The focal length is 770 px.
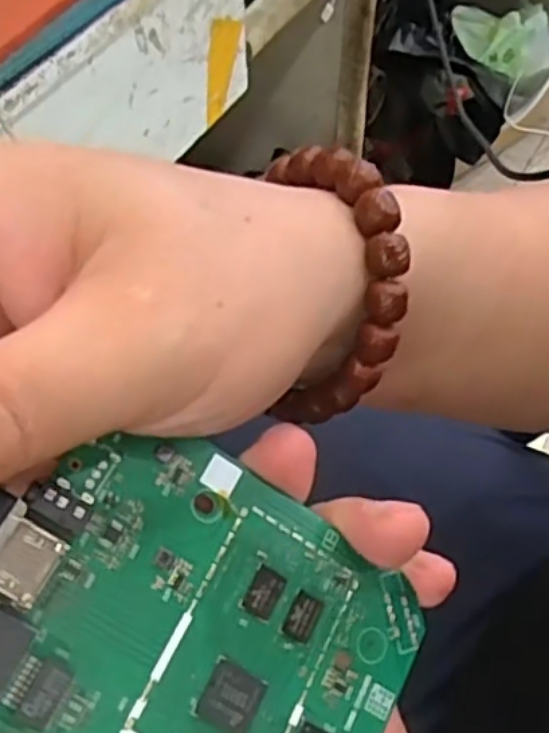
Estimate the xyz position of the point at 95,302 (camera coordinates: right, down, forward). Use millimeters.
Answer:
(-34, -12, 148)

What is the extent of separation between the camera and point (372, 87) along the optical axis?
4.130 ft

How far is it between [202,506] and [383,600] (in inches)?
2.09

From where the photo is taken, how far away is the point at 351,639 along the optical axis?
0.607 feet

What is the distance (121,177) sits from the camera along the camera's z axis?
0.160 m

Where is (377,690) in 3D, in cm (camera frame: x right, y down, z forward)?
(2.5, 7.9, 18.4)

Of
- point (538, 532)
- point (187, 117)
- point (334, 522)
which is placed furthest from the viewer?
point (187, 117)

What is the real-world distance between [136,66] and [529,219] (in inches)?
18.88

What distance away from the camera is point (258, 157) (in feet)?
4.484

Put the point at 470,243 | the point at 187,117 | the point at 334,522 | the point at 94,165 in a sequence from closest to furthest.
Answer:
the point at 94,165, the point at 334,522, the point at 470,243, the point at 187,117

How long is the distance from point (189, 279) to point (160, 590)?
0.069m

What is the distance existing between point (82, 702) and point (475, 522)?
399 millimetres

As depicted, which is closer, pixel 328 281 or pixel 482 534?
pixel 328 281

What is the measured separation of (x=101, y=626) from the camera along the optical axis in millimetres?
162

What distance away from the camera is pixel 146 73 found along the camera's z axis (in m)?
0.669

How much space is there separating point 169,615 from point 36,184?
3.75 inches

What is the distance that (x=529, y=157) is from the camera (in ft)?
5.376

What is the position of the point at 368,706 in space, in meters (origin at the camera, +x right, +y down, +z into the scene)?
(0.023, 0.082, 0.182)

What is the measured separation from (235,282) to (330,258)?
3.3 centimetres

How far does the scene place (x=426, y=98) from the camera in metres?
1.339

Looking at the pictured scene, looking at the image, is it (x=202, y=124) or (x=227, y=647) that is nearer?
(x=227, y=647)

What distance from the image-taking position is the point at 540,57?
1.486 metres

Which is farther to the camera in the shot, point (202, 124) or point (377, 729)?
point (202, 124)
